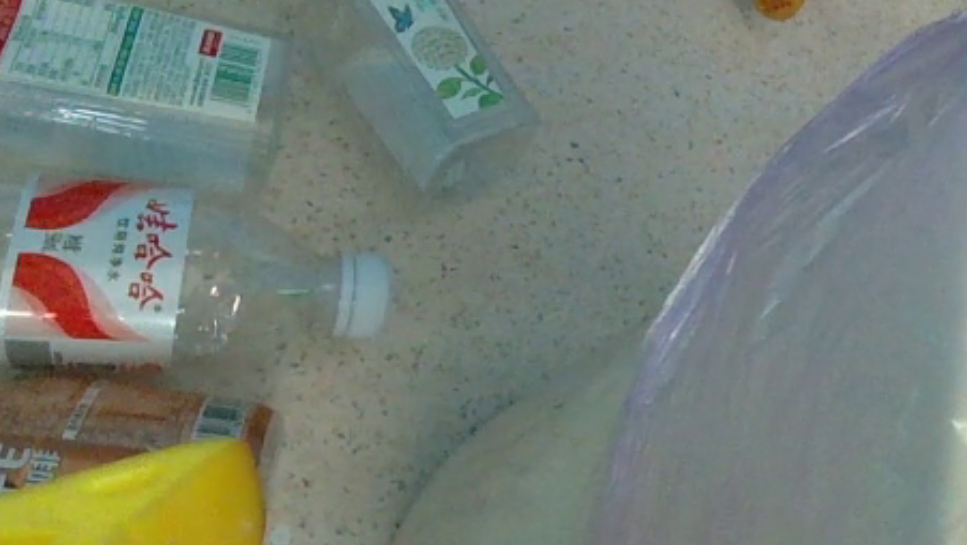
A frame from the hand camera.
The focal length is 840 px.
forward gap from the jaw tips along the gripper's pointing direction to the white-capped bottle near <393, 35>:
26.0 cm
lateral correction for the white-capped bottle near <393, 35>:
left
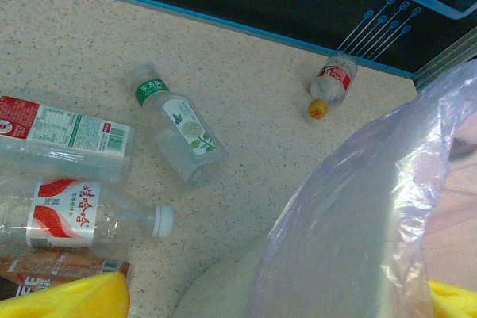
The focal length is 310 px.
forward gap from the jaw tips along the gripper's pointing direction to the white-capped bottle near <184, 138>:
24.8 cm
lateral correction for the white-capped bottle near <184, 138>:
left
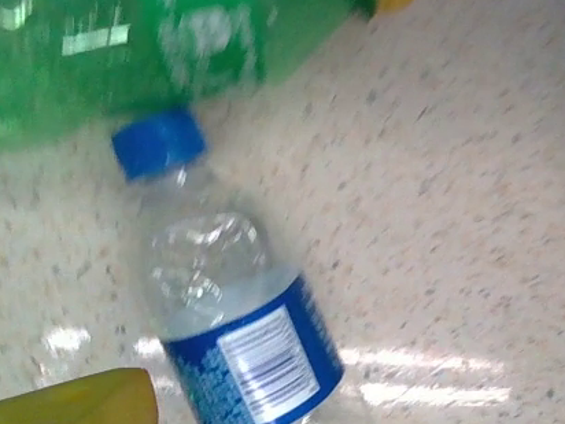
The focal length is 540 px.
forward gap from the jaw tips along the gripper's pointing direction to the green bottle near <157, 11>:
8.9 cm
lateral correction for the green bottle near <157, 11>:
left
